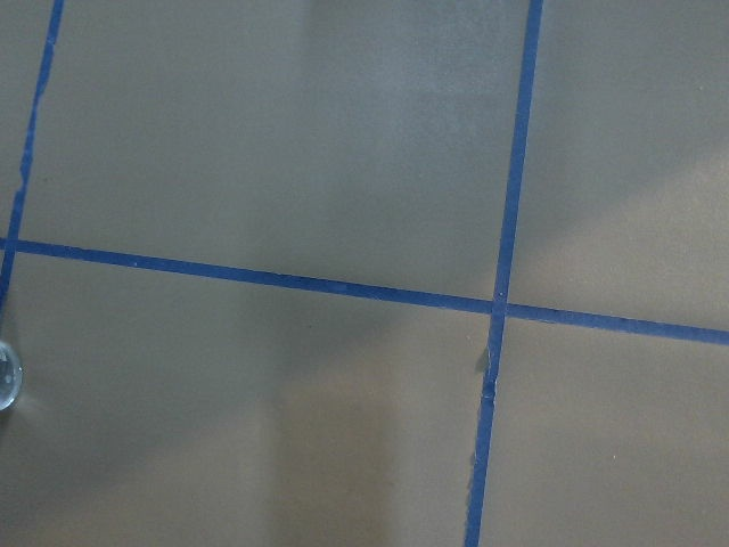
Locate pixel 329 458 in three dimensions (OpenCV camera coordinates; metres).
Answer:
(-0.027, 0.141, 0.398)

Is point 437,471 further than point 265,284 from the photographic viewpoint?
No

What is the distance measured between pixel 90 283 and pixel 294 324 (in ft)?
0.568

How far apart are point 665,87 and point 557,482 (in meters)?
0.304

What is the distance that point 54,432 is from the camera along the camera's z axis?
42.2cm

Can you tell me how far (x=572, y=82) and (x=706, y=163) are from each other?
115 mm

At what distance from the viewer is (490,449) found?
0.387 metres

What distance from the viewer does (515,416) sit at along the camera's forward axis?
38.7 centimetres

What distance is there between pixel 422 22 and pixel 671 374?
1.070 ft

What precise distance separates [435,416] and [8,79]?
0.458m

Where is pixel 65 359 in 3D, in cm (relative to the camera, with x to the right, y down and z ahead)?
(-24.3, 7.1, 42.6)

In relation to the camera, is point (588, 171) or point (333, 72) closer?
point (588, 171)

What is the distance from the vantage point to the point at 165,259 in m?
0.424

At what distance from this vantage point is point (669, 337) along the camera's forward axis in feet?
1.248

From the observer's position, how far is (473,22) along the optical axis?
414 millimetres

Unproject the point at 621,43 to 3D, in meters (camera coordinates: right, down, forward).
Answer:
(0.195, -0.174, 0.401)

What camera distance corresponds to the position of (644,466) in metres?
0.375

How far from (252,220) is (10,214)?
21.0 centimetres

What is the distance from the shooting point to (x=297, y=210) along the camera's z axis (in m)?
0.417

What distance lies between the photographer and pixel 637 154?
39.3cm
